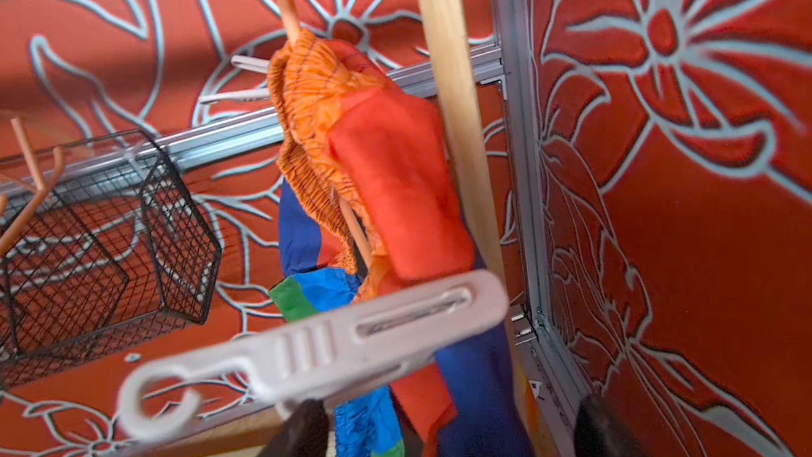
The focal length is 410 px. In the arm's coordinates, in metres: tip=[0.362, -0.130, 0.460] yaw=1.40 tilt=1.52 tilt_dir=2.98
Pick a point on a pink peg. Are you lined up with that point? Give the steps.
Pink peg: at (336, 339)
Spot straight below the gripper: (455, 419)
Gap right in the picture ≈ -0.018 m
Gap up in the picture ≈ -0.001 m
Picture right, in the arm's axes = (cos(yaw), sin(yaw)) = (cos(1.40), sin(1.40)) = (0.170, 0.985)
Picture up, in the arm's axes = (-sin(yaw), cos(yaw)) = (-0.985, 0.170)
Move = gap right × picture right + gap up × picture up = -0.018 × (0.170, 0.985) + (-0.001) × (-0.985, 0.170) = (-0.002, -0.018) m
New position = tip + move = (0.362, -0.130) + (-0.002, -0.018) = (0.360, -0.148) m
Distance to move = √((-0.002)² + (-0.018)²) = 0.018 m
Lined up (within 0.02 m)? 0.018 < 0.02, so yes
